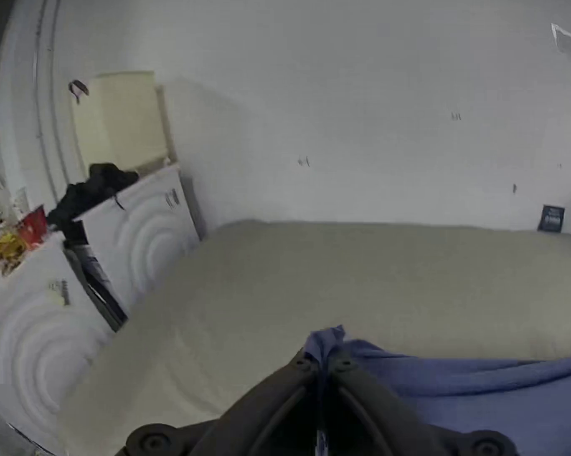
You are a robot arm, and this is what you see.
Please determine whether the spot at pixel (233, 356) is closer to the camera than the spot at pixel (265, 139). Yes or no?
Yes

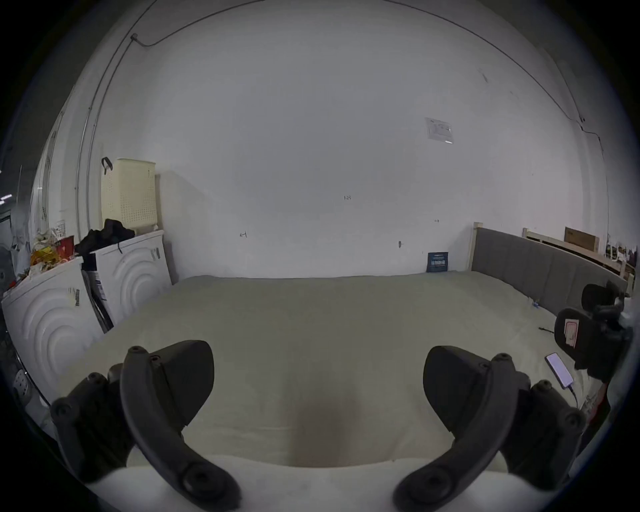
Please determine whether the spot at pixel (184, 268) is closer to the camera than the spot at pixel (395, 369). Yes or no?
No

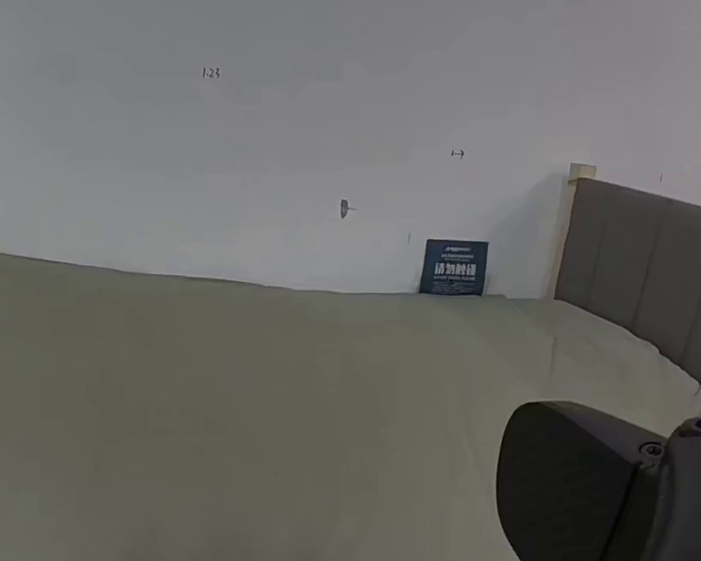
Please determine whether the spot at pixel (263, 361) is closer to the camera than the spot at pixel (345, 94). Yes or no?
Yes

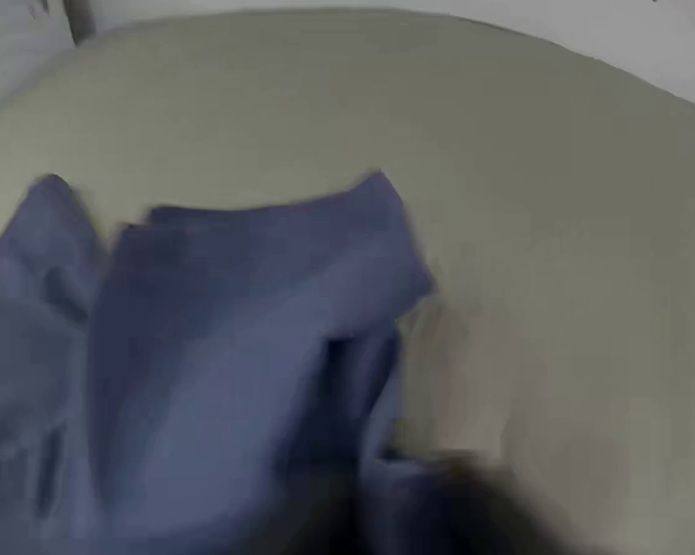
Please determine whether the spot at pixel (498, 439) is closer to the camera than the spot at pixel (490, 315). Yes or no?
Yes

